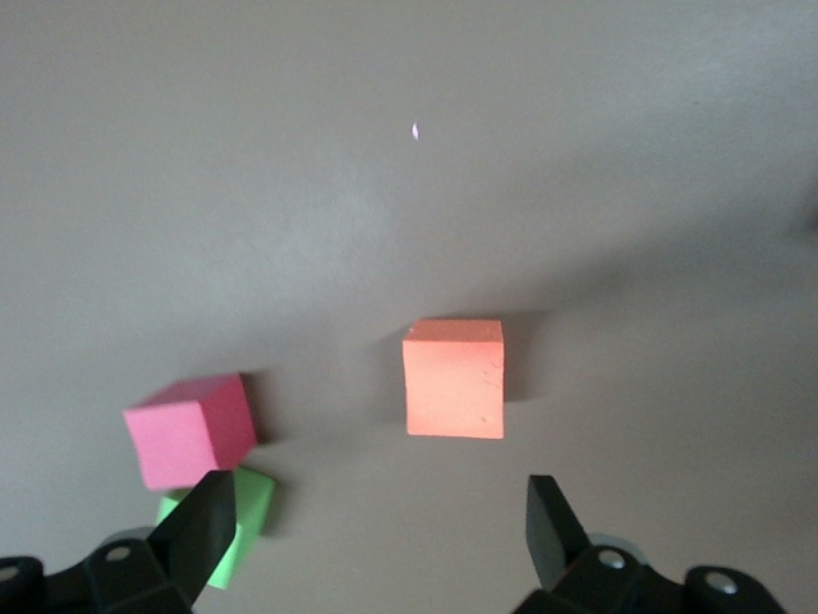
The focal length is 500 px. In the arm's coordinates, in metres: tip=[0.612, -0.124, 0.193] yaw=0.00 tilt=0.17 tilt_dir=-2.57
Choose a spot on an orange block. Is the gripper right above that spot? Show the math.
Orange block: pixel (453, 357)
Where the gripper would land: (429, 373)
Error right in the image ~ 0.014 m
Error up in the image ~ 0.010 m
Image right, in the arm's axes = (cos(yaw), sin(yaw)) = (cos(0.00), sin(0.00)) = (1.000, 0.000)
Image up, in the arm's axes = (-sin(yaw), cos(yaw)) = (0.000, 1.000)
Move = error right * image right + error up * image up = 0.014 * (1.000, 0.000) + 0.010 * (0.000, 1.000) = (0.014, 0.010) m
Target = tip + move = (0.612, -0.124) + (0.014, 0.010) = (0.626, -0.114) m
Distance to move = sqrt(0.014**2 + 0.010**2) = 0.017 m
Lined up (within 0.02 m)? 0.017 < 0.02, so yes
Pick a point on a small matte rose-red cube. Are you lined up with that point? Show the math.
Small matte rose-red cube: pixel (192, 429)
Where the gripper would land: (429, 373)
Error right in the image ~ -0.162 m
Error up in the image ~ -0.045 m
Image right, in the arm's axes = (cos(yaw), sin(yaw)) = (cos(0.00), sin(0.00)) = (1.000, 0.000)
Image up, in the arm's axes = (-sin(yaw), cos(yaw)) = (0.000, 1.000)
Move = error right * image right + error up * image up = -0.162 * (1.000, 0.000) + (-0.045) * (0.000, 1.000) = (-0.162, -0.045) m
Target = tip + move = (0.612, -0.124) + (-0.162, -0.045) = (0.450, -0.169) m
Distance to move = sqrt((-0.162)**2 + (-0.045)**2) = 0.168 m
Lined up (within 0.02 m)? 0.168 >= 0.02, so no
